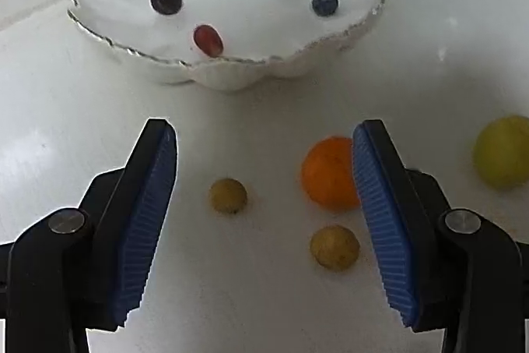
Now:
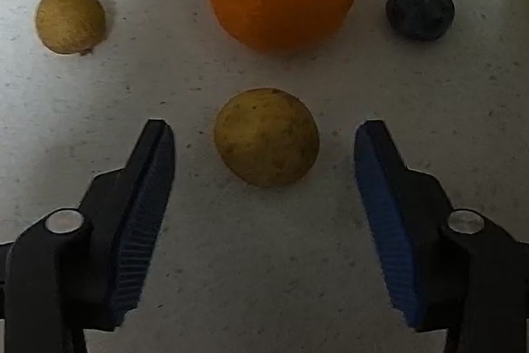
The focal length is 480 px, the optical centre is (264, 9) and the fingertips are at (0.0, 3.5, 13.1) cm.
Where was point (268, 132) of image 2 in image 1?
[337, 244]
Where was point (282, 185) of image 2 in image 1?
[343, 269]
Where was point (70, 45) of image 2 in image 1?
[229, 209]
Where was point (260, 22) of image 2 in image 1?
[331, 195]
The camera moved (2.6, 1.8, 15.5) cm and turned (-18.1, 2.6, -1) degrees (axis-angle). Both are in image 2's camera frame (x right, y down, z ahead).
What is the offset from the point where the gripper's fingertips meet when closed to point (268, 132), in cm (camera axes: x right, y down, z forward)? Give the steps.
In image 1: (337, 244)
Lens distortion: too large to triangulate
Depth by eye ~ 11.5 cm
Right of the camera = (x - centre x) * depth / focal length = (268 - 264) * 11.5 / 480 = 0.1 cm
Down from the camera = (y - centre y) * depth / focal length = (132 - 9) * 11.5 / 480 = 2.9 cm
From the fingertips = (right, down, depth) - fingertips = (0.1, 2.9, 11.5) - (0.0, 3.5, 13.1) = (0.1, -0.6, -1.6) cm
Would closing now pinch that exact spot? yes
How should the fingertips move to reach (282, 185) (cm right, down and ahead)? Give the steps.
In image 1: (343, 269)
Lens distortion: too large to triangulate
Depth by eye ~ 11.8 cm
Right of the camera ~ 0.5 cm
Down from the camera ~ 4.5 cm
From the fingertips = (right, down, depth) - fingertips = (0.5, 4.5, 11.8) - (0.0, 3.5, 13.1) = (0.5, 1.0, -1.3) cm
Would closing now pinch that exact spot? yes
